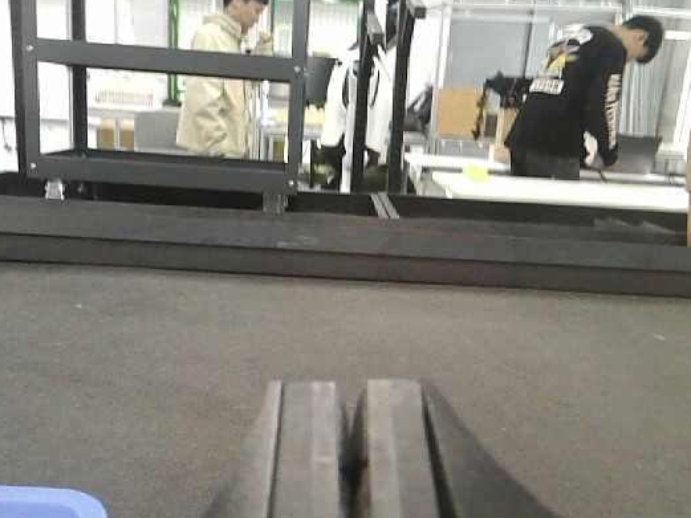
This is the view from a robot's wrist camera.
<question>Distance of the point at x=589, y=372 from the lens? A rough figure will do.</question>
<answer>Around 68 cm</answer>
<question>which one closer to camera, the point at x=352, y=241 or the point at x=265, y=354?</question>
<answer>The point at x=265, y=354</answer>
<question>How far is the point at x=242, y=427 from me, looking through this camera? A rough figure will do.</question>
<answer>Around 54 cm</answer>
